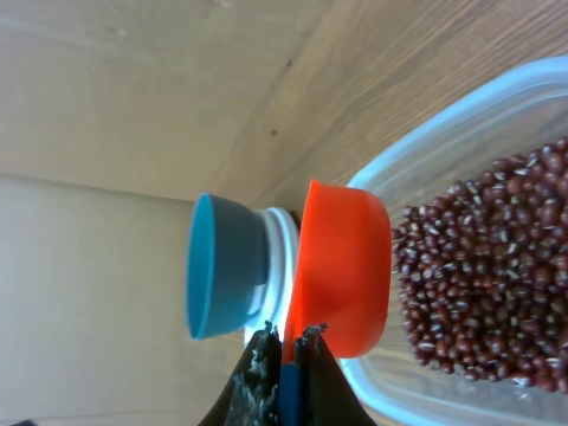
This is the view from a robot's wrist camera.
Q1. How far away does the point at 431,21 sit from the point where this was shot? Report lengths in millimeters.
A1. 268 mm

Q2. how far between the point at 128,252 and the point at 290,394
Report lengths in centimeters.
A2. 117.5 cm

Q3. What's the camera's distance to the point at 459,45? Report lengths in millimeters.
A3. 240 mm

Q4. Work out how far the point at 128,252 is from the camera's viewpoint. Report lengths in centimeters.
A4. 114.9 cm

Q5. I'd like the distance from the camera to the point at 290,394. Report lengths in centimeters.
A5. 7.0 cm

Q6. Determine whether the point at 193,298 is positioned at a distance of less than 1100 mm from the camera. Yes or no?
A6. yes

